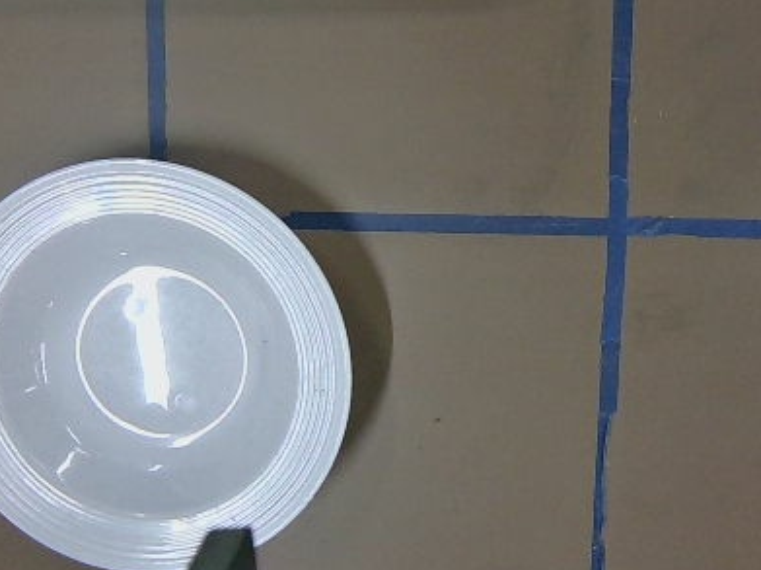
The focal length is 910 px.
Input: Should you shift left or right to be lined up with the white round plate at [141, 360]?
Output: Left
Input: how far forward must the claw go to be level with the white round plate
Use cm.
Output: Roughly 33.2 centimeters
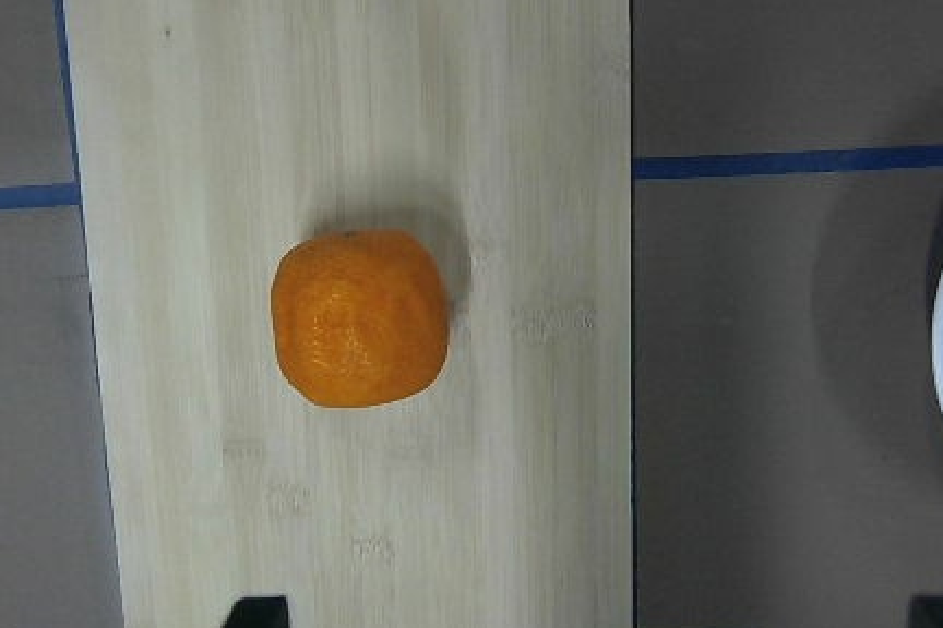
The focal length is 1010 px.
Input: Should you shift left or right to be lined up with the bamboo cutting board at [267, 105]?
Output: Left
Input: how far forward must the claw go to be level with the orange
Use cm.
Output: Roughly 22.8 centimeters
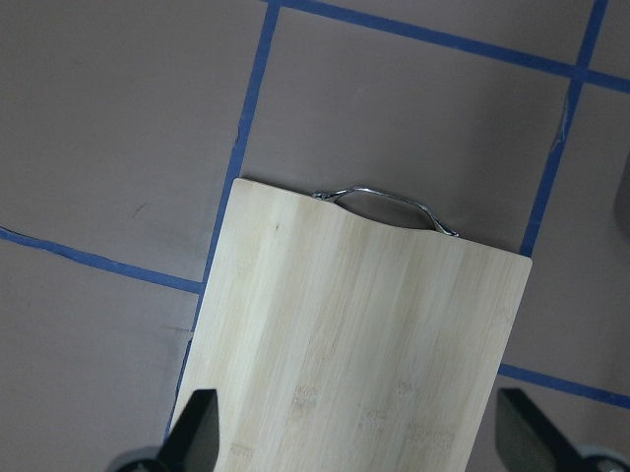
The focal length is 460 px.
Input: Should you shift left or right to be lined up with the metal handle?
Output: Left
Input: how far forward must the claw go to be level with the metal handle
Use cm.
Output: Roughly 21.1 centimeters
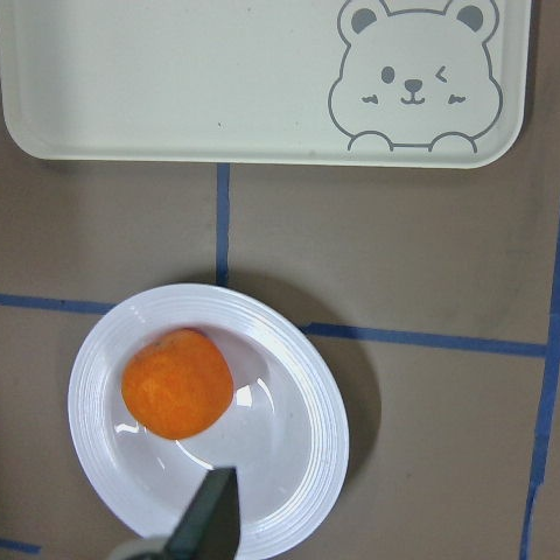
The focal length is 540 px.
Input: Should you shift left or right to be lined up with the orange?
Output: Left
Input: how far forward must the claw go to be level with the orange
Use cm.
Output: Roughly 19.8 centimeters
